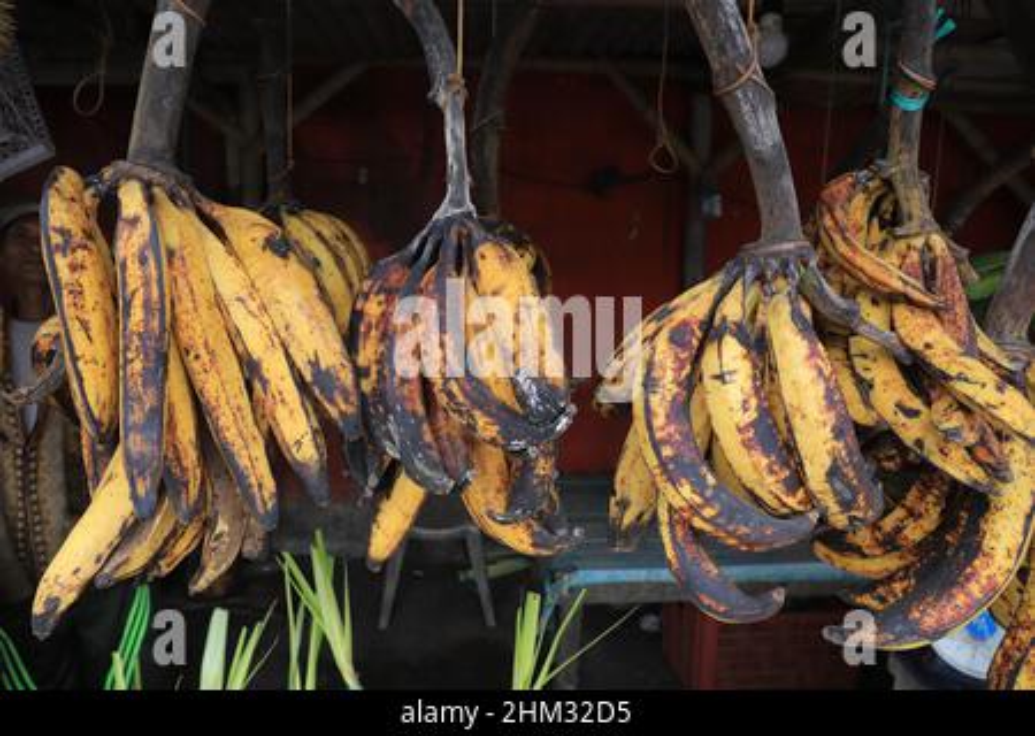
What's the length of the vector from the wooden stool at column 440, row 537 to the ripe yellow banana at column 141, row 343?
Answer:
~130.8 centimeters.
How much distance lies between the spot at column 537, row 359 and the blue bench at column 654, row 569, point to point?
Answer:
~87.6 centimeters.
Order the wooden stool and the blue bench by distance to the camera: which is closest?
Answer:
The blue bench.
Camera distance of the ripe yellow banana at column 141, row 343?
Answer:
~94.8 centimeters.
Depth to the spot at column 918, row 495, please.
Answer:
~112.9 centimeters.
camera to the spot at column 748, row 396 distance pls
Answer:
~98.0 centimeters.
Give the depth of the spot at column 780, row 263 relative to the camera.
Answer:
~98.8 centimeters.
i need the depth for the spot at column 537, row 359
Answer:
~97.7 centimeters.
